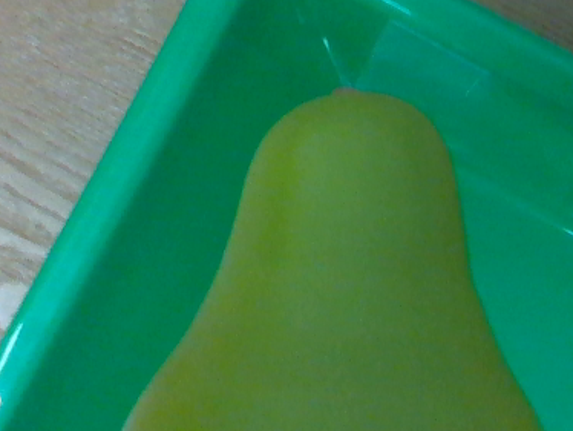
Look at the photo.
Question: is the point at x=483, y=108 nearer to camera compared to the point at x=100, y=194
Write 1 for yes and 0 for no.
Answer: 0

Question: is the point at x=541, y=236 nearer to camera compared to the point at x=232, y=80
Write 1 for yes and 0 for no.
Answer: 0

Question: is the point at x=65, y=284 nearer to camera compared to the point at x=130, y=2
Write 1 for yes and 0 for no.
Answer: 1

